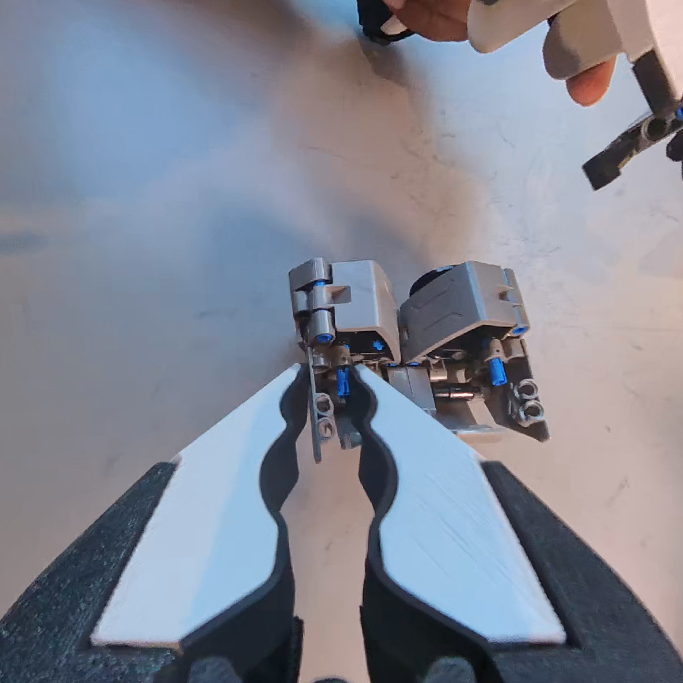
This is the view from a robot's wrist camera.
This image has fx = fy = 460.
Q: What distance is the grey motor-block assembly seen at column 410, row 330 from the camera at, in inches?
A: Approximately 6.2 inches.
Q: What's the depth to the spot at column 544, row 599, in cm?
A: Approximately 6.3 centimeters.
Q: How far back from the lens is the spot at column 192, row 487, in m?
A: Approximately 0.084 meters.
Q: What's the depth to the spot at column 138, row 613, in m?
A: Approximately 0.060 meters.
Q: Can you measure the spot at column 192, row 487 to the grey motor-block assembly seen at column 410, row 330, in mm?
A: Approximately 95 millimeters.
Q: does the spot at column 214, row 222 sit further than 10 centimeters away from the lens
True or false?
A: True.
